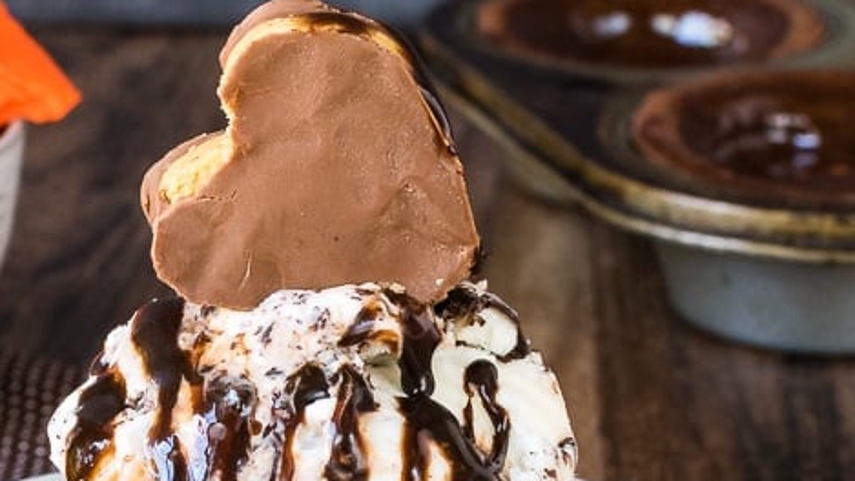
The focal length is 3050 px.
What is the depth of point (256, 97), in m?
0.41
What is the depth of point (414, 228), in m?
0.42
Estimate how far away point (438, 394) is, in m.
0.42
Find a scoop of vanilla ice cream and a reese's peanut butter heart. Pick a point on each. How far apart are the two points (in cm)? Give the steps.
Scoop of vanilla ice cream: pixel (316, 456), depth: about 41.0 cm
Reese's peanut butter heart: pixel (314, 168), depth: about 41.5 cm
Offset across the image: about 3.9 cm
Depth offset = 41.5 - 41.0 = 0.5 cm
Distance = sqrt(offset across the image^2 + depth offset^2) = sqrt(3.9^2 + 0.5^2) = 3.9 cm
